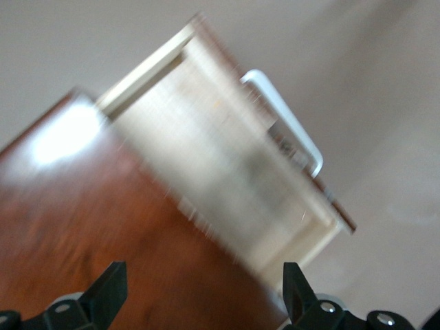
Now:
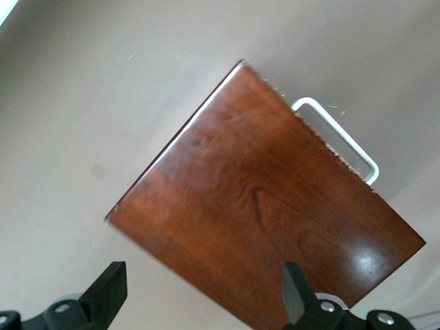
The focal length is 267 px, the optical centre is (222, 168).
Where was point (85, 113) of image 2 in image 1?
out of view
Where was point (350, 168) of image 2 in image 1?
[209, 230]
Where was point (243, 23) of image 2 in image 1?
[134, 50]
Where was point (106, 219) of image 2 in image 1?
out of view
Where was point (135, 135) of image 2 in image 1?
out of view
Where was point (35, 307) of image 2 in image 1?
out of view
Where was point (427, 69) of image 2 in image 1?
[317, 125]
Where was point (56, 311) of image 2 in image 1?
on the gripper
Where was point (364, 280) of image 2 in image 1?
out of view
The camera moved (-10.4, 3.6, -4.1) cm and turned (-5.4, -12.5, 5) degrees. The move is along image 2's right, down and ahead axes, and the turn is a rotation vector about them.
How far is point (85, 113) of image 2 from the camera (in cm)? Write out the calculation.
Same point in image 1: out of view, so can't triangulate
Depth ≈ 50.6 cm
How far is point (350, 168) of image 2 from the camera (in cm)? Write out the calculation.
Same point in image 1: (209, 230)
Lens distortion: small
Corrected for the turn = (209, 230) rotated by (5.4, 12.5, -5) degrees = (272, 203)
Parallax in x = 272 - 350 = -78 px
Pixels from centre = 272 - 222 = 50 px
Depth = (focal length · move right - pixels from centre · move ahead) / parallax = (267 · (-10.4) - 50 · (-4.1)) / (-78) = (-2776.8 - (-205)) / (-78) = -2571.8 / (-78) = 33.0 cm
